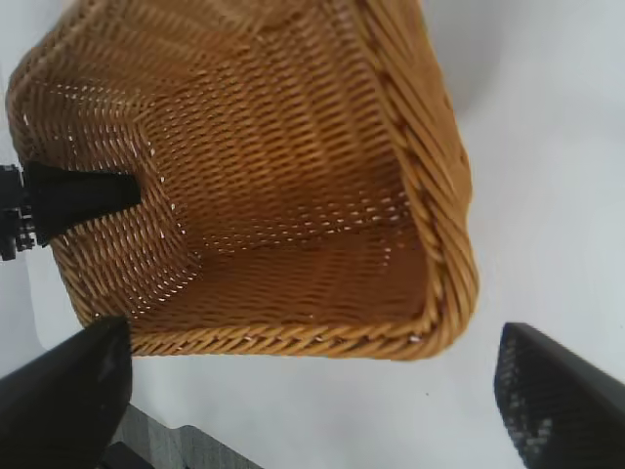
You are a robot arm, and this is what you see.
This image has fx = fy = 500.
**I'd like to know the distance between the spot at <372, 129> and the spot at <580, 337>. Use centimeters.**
16.5

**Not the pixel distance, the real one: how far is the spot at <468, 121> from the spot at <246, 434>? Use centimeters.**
36.0

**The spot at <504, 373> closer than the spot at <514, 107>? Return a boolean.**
true

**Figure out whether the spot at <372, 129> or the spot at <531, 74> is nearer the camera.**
spot at <531, 74>

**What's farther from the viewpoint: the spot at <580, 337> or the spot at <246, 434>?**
spot at <246, 434>

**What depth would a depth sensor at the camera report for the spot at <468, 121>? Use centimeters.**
28.4

